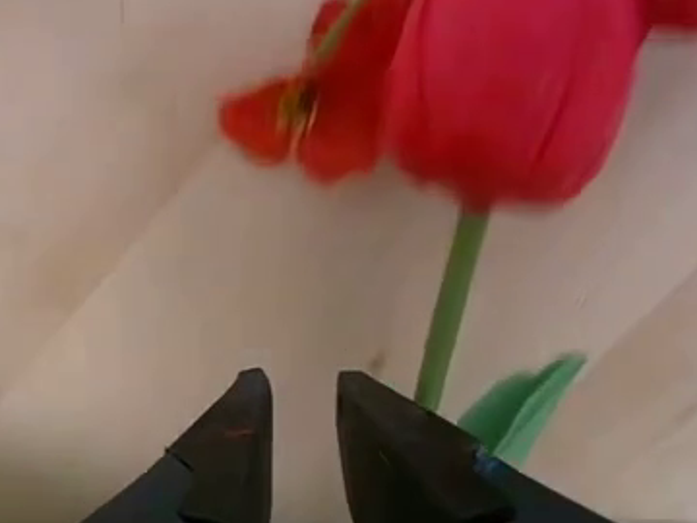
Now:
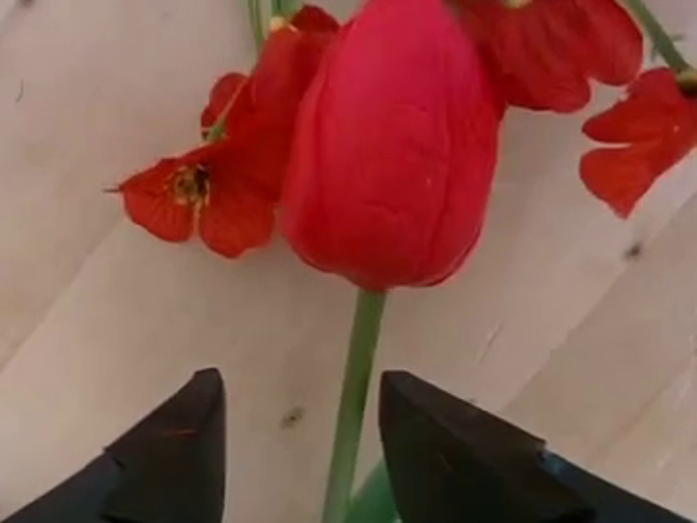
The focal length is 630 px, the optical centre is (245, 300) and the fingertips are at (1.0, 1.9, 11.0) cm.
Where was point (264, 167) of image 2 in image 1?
[372, 88]
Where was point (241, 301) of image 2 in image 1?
[333, 236]
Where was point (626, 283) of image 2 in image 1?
out of view
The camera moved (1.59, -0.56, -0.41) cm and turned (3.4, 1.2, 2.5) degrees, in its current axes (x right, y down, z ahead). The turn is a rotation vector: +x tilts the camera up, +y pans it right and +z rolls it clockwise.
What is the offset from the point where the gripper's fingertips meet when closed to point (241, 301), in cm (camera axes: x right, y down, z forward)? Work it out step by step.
In image 1: (333, 236)
Lens distortion: small
With the camera's turn undone = (333, 236) rotated by (-3.4, -1.2, -2.5) degrees = (317, 270)
Disparity in x = 317 − 241 = 76 px
Pixels from centre = 317 − 245 = 72 px
Depth = (focal length × move right − pixels from centre × move ahead) / disparity = (630 × 1.59 − 72 × (-0.41)) / 76 = (1001.7 − (-29.52)) / 76 = 1031.22 / 76 = 13.6 cm
Right of the camera = (x − centre x) × depth / focal length = (241 − 245) × 13.6 / 630 = -0.1 cm
Down from the camera = (y − centre y) × depth / focal length = (301 − 300) × 13.6 / 630 = 0.0 cm
From the fingertips = (right, down, depth) − fingertips = (-0.1, 0.0, 13.6) − (1.0, 1.9, 11.0) = (-1.1, -1.9, 2.6) cm
Would closing now pinch that exact spot? no
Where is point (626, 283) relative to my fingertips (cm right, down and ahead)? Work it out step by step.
In image 1: out of view, so can't triangulate
Estimated depth ≈ 14.1 cm
Right of the camera = (x − centre x) × depth / focal length = (626 − 245) × 14.1 / 630 = 8.5 cm
Down from the camera = (y − centre y) × depth / focal length = (283 − 300) × 14.1 / 630 = -0.4 cm
From the fingertips = (right, down, depth) − fingertips = (8.5, -0.4, 14.1) − (1.0, 1.9, 11.0) = (7.5, -2.3, 3.1) cm
Would closing now pinch that exact spot? no
